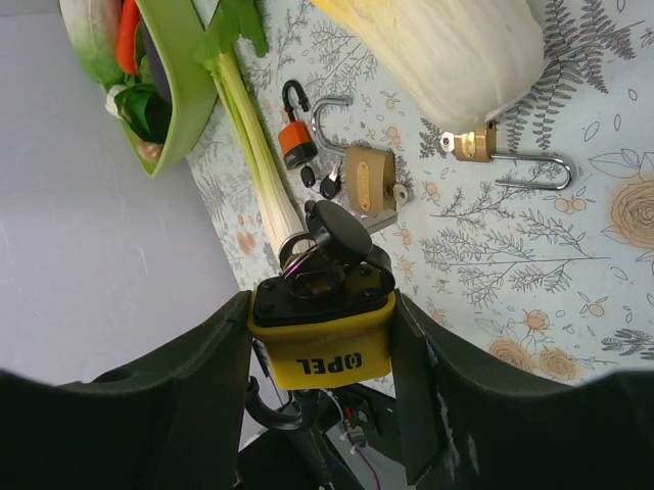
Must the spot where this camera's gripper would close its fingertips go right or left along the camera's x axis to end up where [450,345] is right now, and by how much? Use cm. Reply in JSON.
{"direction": "right", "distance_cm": 3.0}

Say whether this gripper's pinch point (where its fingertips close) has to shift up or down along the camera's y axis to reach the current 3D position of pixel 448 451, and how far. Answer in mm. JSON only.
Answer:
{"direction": "down", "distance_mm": 21}

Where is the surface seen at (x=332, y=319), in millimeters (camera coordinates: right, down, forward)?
(2, 22, 127)

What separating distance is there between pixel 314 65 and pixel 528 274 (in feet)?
0.90

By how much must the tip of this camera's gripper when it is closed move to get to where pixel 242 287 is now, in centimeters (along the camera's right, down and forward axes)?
(-17.5, 6.0, 68.7)

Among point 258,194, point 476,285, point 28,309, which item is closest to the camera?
point 476,285

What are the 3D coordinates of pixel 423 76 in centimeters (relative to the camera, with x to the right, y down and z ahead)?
(5.2, -9.4, 21.7)

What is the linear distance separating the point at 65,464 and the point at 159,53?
0.52 m

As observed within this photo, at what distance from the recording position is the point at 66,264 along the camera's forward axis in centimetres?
72.4

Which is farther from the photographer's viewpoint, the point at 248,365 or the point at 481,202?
the point at 481,202

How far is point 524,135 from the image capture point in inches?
10.25

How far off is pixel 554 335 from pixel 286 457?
0.22 m

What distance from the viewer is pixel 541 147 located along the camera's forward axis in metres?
0.26

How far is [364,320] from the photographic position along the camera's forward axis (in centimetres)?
12.7

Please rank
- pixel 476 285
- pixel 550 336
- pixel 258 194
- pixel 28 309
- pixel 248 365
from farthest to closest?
pixel 28 309, pixel 258 194, pixel 476 285, pixel 550 336, pixel 248 365

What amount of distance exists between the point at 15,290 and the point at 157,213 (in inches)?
10.70

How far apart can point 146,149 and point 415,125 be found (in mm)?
536

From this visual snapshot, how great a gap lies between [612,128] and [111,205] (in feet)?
2.59

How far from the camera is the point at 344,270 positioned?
0.14 metres

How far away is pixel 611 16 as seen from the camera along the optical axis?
0.20 m

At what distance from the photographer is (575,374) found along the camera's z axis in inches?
11.87

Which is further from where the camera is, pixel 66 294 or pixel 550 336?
pixel 66 294

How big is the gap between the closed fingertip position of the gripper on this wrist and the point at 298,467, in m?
0.18

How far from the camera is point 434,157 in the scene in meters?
0.32

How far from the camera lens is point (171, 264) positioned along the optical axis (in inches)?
32.42

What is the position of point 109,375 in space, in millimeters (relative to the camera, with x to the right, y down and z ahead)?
(-41, 24, 75)
